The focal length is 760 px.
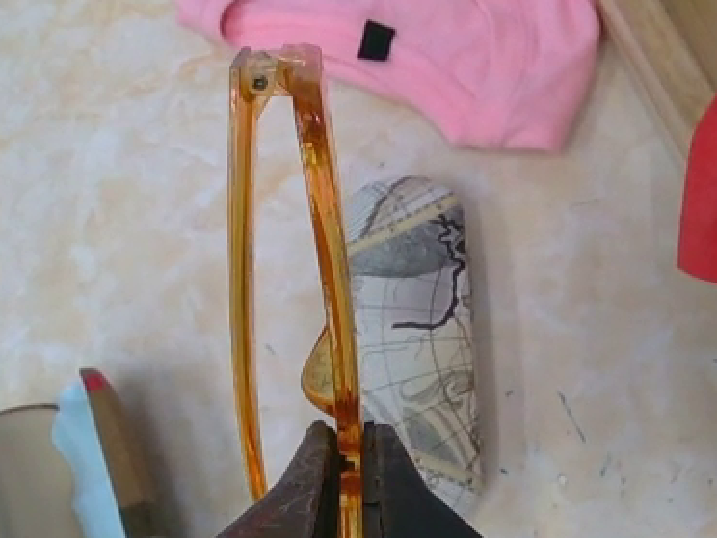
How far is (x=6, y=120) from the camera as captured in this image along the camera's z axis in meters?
0.494

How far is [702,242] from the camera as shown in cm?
28.9

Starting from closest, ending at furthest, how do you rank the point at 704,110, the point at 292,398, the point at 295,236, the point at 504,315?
the point at 704,110 < the point at 504,315 < the point at 292,398 < the point at 295,236

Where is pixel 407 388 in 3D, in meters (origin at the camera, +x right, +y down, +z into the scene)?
(0.021, 0.051, 0.318)

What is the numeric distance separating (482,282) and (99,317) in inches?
8.56

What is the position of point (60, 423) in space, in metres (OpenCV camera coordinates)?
(-0.157, 0.082, 0.397)

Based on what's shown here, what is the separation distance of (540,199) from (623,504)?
0.145 metres

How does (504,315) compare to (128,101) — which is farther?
(128,101)

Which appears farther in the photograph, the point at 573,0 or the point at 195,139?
the point at 195,139

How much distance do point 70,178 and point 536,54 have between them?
11.03 inches

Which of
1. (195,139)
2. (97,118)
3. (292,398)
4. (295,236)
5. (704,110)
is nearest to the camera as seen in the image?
(704,110)

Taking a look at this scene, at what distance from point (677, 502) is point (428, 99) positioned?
0.220 metres

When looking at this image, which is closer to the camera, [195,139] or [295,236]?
[295,236]

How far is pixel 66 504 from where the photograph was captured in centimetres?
38.7

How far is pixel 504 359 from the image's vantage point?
1.137ft

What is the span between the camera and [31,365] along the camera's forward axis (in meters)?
0.435

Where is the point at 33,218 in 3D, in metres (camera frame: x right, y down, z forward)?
(-0.196, -0.029, 0.464)

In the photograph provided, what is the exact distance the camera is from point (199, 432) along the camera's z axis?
1.271 ft

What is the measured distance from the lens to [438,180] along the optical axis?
0.383m

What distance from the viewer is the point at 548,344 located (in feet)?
1.122

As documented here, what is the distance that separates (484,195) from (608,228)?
0.061 meters

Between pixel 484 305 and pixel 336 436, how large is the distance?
236mm

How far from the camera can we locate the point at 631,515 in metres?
0.309
